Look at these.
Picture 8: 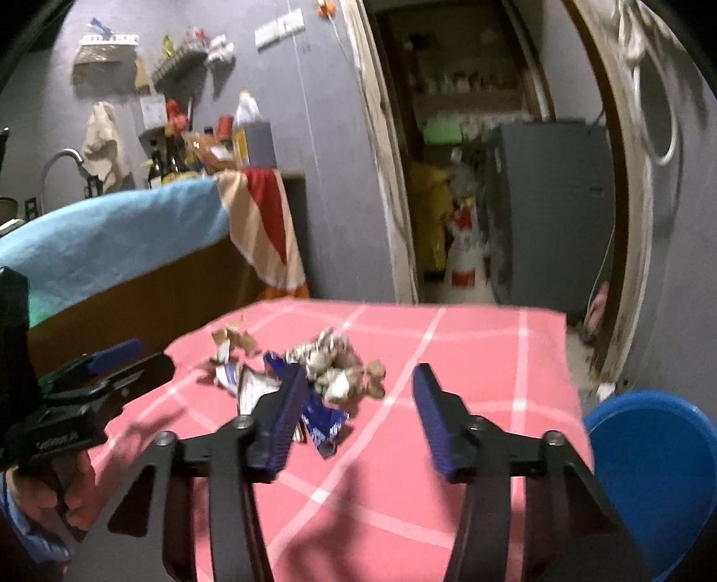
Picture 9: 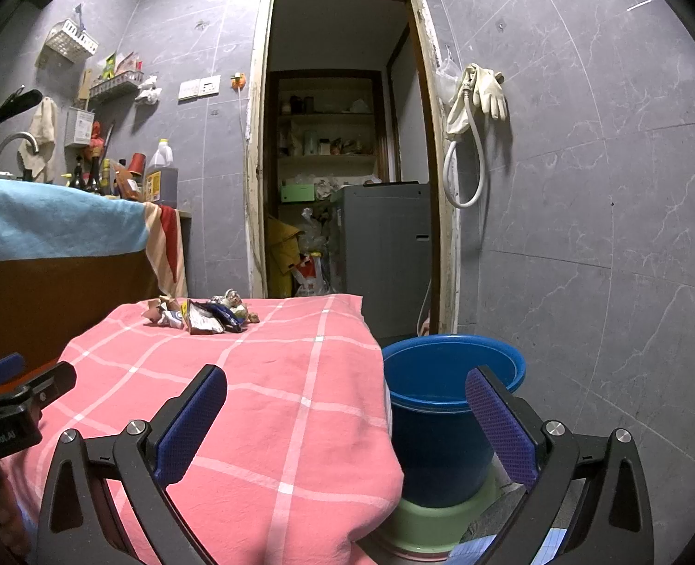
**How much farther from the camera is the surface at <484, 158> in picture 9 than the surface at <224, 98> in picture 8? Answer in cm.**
24.1 centimeters

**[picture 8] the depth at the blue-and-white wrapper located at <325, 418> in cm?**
About 18.2 centimeters

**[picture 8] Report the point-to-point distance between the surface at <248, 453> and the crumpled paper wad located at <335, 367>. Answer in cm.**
About 16.9 centimeters

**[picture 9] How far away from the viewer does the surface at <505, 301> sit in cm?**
About 86.8 centimeters

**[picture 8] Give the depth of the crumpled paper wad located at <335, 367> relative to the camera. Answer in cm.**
About 23.3 centimeters

